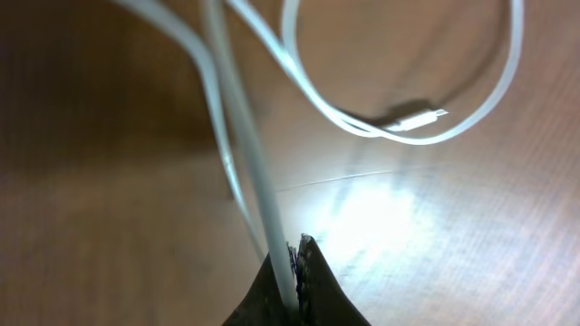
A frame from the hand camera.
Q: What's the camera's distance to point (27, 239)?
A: About 13.4 cm.
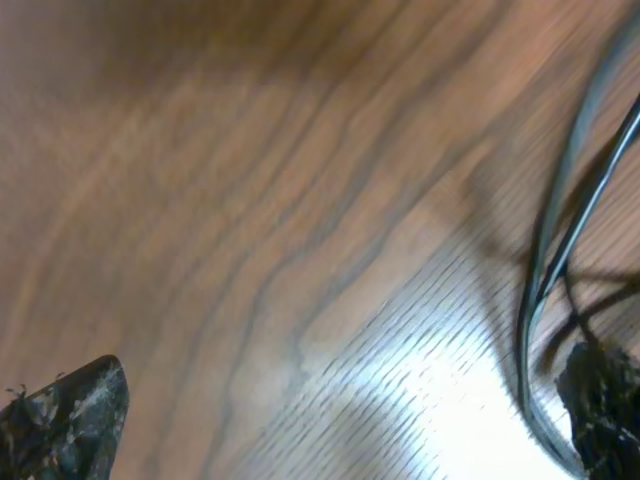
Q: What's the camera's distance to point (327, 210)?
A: About 17.6 cm.
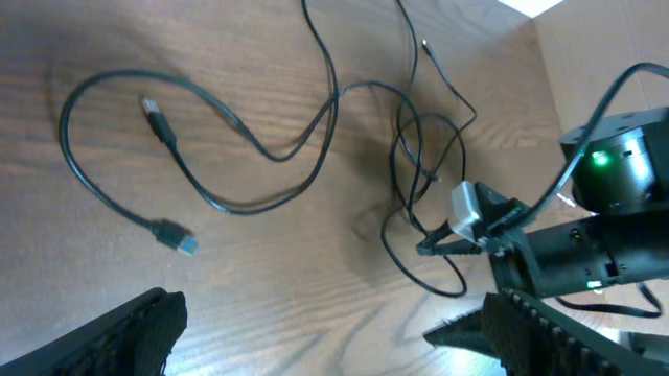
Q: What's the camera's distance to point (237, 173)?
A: About 32.1 cm.
